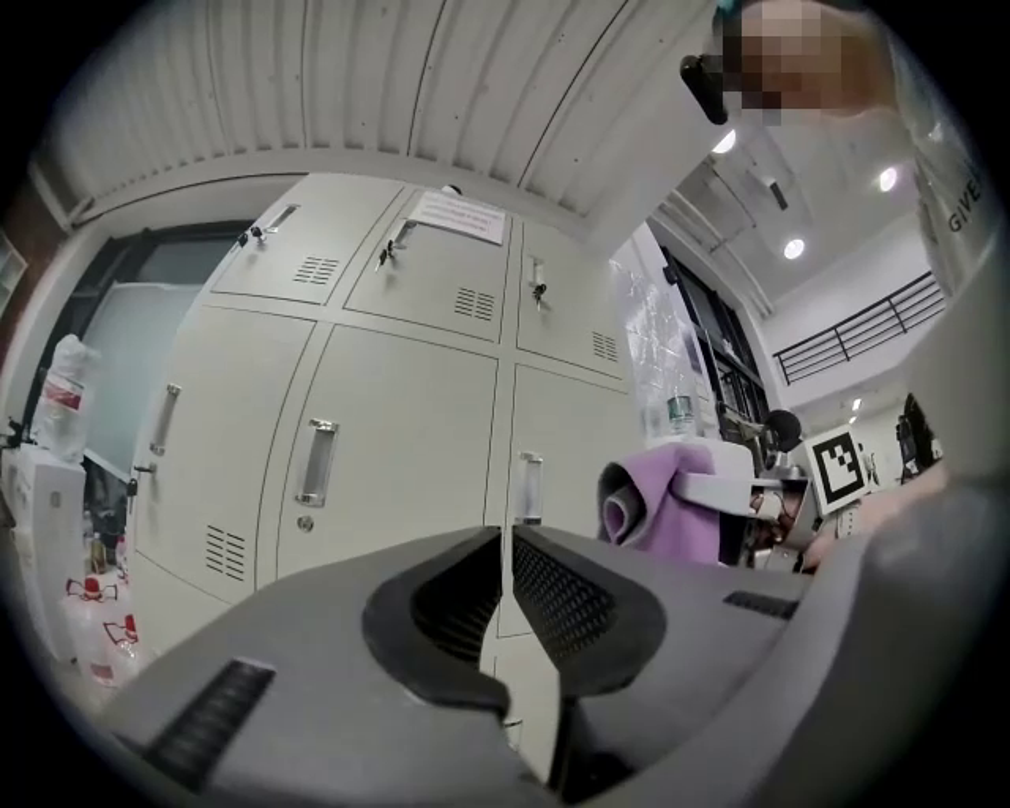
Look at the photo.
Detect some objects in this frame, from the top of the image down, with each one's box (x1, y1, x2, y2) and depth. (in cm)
- white paper sign: [409, 191, 505, 245], 47.3 cm
- beige metal locker: [346, 191, 511, 342], 40.0 cm
- beige metal locker: [518, 221, 623, 379], 48.9 cm
- beige metal locker: [278, 327, 497, 576], 29.3 cm
- beige metal locker: [499, 366, 642, 636], 40.4 cm
- purple cloth: [598, 443, 720, 563], 20.0 cm

